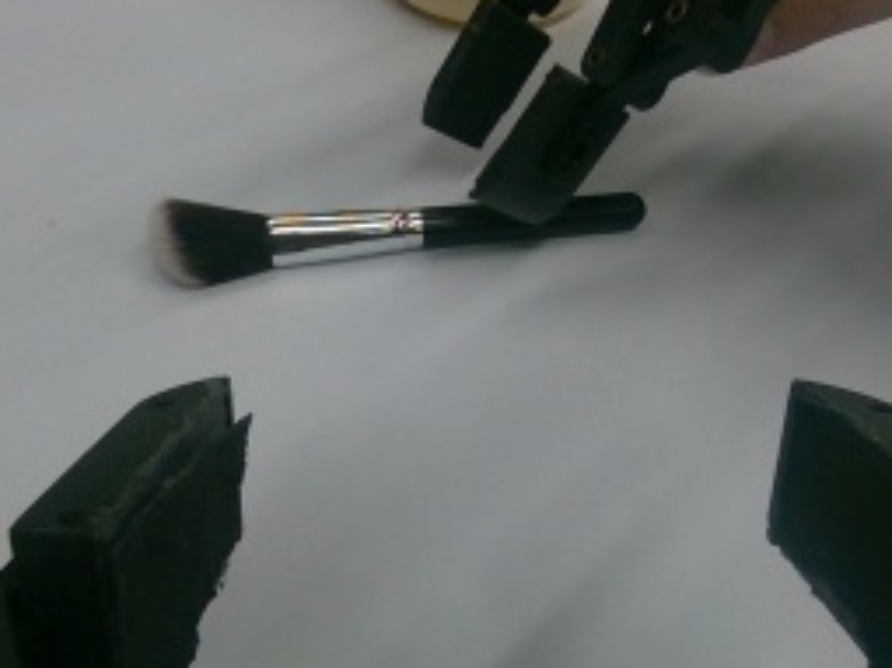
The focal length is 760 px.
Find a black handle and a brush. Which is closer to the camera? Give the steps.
Black handle: at (596, 211), depth ~ 24.3 cm
Brush: at (222, 246), depth ~ 21.9 cm
Compare the depths: 21.9 < 24.3
Closer: brush
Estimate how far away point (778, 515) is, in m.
0.10
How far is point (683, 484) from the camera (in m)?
0.19
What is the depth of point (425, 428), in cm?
19.8
